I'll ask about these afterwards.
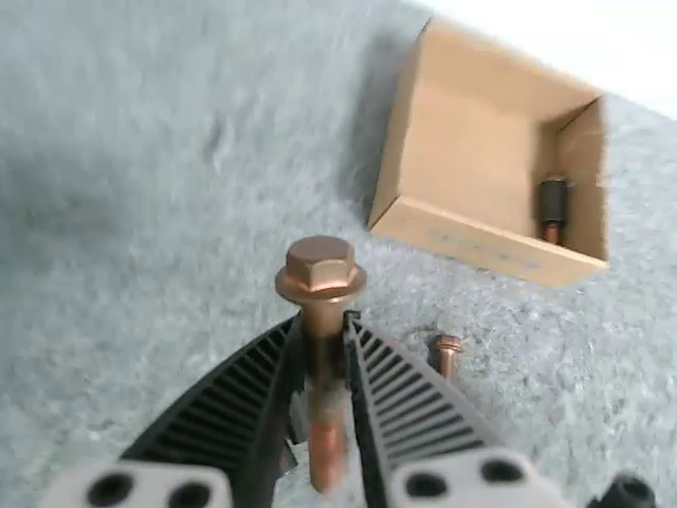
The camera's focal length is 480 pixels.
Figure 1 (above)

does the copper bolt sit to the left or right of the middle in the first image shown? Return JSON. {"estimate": "right"}
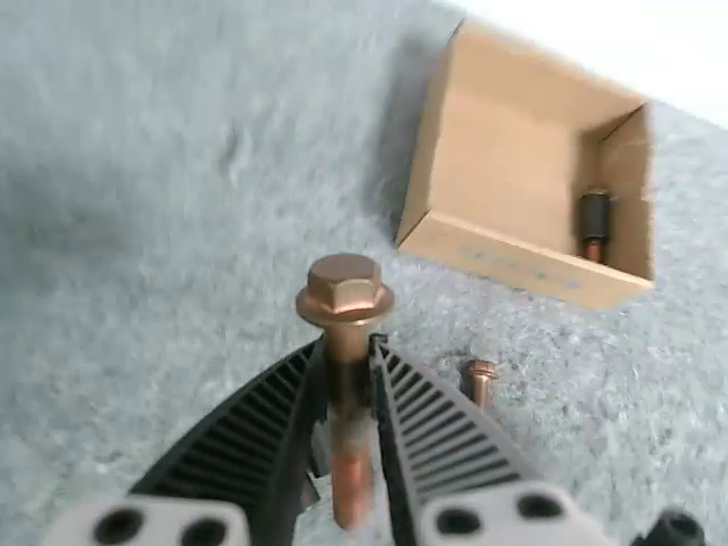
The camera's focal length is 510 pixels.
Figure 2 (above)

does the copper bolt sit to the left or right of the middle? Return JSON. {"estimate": "right"}
